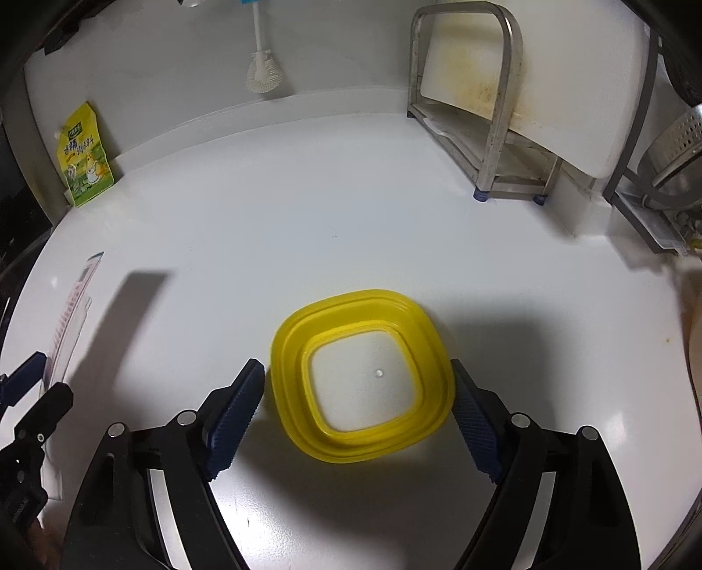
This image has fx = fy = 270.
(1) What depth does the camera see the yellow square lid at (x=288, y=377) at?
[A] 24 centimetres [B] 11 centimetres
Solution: [B]
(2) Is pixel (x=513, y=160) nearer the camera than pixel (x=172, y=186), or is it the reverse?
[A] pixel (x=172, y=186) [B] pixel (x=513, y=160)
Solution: [B]
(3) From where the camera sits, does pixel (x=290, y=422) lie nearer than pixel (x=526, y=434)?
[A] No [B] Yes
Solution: [A]
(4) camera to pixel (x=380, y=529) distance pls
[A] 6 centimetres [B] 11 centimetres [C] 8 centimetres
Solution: [C]
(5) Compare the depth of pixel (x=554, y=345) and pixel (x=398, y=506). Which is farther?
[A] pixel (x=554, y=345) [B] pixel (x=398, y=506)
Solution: [A]
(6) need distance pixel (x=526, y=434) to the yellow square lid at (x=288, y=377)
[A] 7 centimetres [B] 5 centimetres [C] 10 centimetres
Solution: [C]
